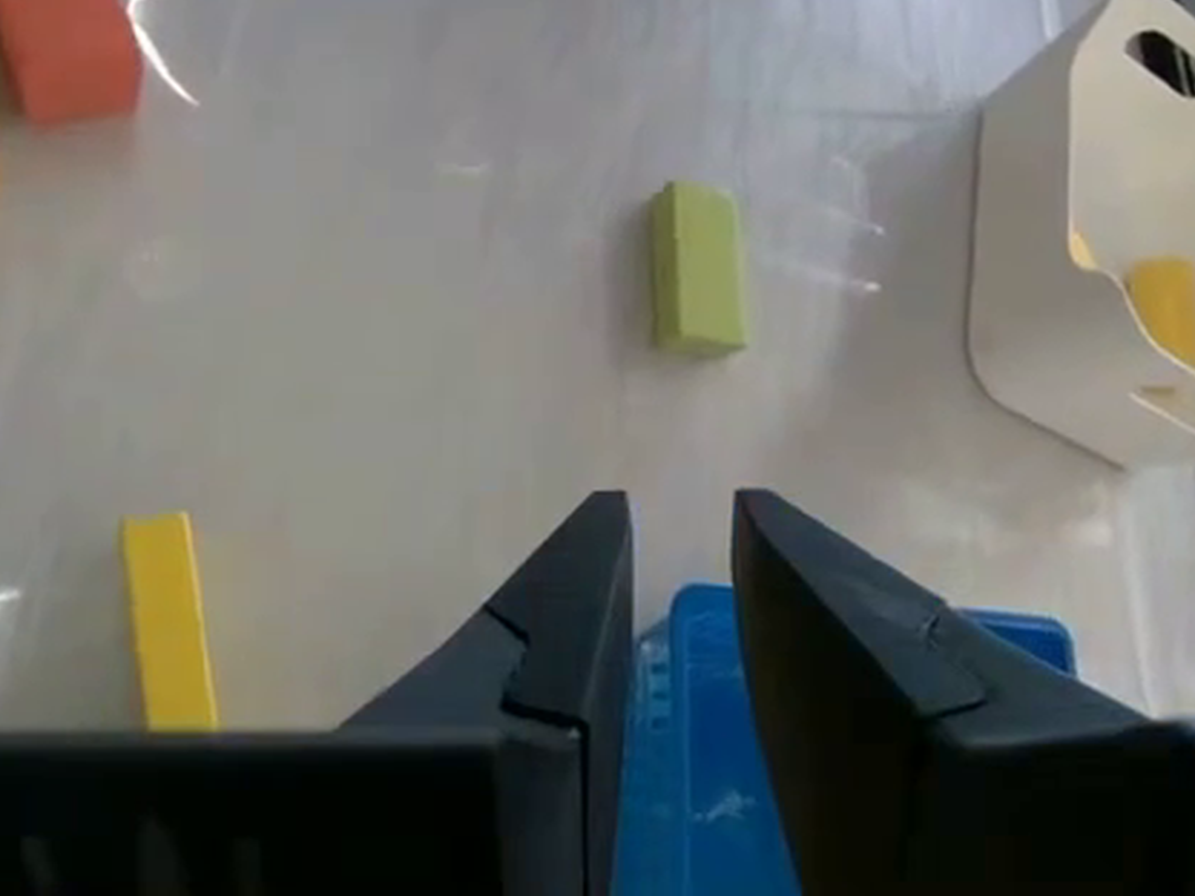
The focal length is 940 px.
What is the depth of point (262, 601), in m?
0.247
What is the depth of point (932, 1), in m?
0.475
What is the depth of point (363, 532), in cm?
26.4
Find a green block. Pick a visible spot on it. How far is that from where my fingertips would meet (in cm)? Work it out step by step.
Where the fingertips would meet: pixel (703, 539), depth ≈ 10.9 cm
Green block: pixel (696, 262), depth ≈ 33.2 cm
Ahead = object depth - fingertip depth = 33.2 - 10.9 = 22.3 cm
Right of the fingertips ≈ 1.9 cm
Down from the fingertips ≈ -6.0 cm
Distance = √(ahead² + right² + down²) = √(22.3² + 1.9² + (-6.0)²) = 23.2 cm
